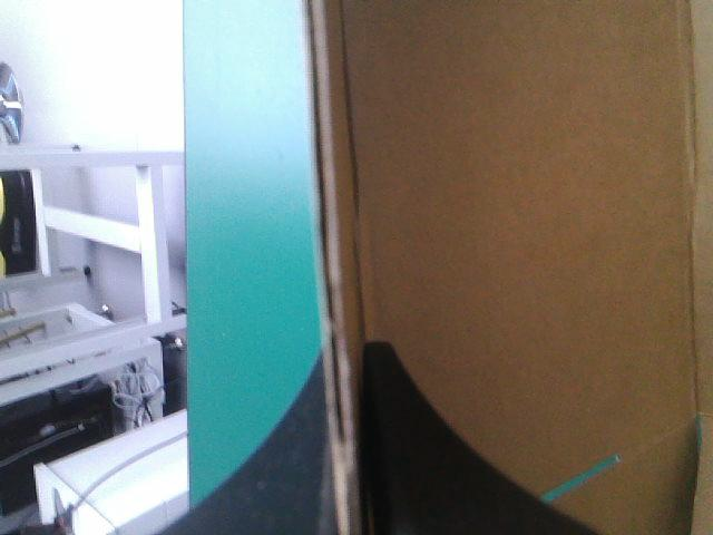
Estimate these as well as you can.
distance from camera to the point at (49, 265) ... 290.5 centimeters
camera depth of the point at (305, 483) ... 6.9 centimeters
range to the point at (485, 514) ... 6.0 centimeters
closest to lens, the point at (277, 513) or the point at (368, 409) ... the point at (277, 513)
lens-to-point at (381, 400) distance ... 9.1 centimeters
